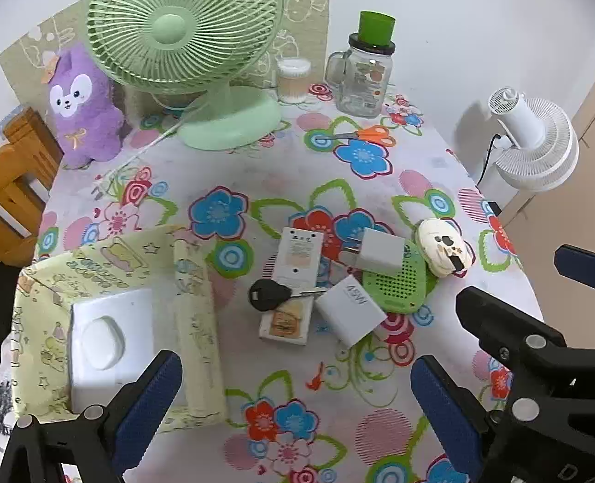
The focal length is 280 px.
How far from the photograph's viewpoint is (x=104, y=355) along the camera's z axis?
0.719 feet

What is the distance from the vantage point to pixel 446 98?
0.61m

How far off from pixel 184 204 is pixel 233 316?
0.17m

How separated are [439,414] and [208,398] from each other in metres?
0.15

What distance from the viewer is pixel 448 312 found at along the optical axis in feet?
0.92

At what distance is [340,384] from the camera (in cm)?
24.2

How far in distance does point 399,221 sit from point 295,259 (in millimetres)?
147

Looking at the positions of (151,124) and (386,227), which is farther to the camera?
(151,124)

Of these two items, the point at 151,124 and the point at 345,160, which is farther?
the point at 151,124

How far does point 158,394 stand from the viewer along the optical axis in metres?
0.08

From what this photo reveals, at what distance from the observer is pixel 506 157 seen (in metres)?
0.58

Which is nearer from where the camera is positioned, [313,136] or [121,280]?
[121,280]

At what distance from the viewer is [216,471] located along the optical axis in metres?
0.19

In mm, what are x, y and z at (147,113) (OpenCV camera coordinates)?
(-293, -262, 463)

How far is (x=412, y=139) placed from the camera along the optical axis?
43.3 centimetres

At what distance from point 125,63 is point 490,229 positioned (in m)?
0.51

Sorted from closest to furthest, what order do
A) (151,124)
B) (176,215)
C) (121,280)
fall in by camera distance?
(121,280) → (176,215) → (151,124)

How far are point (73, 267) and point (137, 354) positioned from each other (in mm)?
111

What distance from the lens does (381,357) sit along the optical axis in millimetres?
256

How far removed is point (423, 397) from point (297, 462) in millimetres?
188

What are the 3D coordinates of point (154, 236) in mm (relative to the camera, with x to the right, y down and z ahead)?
(-117, -6, 211)

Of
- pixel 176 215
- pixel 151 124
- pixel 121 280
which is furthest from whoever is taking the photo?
pixel 151 124

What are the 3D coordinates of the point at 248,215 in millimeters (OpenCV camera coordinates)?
(-58, -32, 338)
